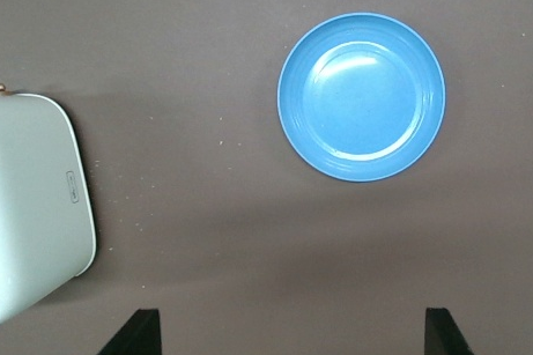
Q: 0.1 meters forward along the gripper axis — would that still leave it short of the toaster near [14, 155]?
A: Yes.
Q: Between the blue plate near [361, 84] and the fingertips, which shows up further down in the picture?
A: The fingertips.
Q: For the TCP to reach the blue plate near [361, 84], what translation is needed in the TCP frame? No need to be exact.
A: 0.06 meters to the right, 0.10 meters up, 0.39 meters forward.
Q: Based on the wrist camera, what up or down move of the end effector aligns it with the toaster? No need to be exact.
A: 0.03 meters up.
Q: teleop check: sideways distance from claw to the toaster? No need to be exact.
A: 0.29 meters to the left.
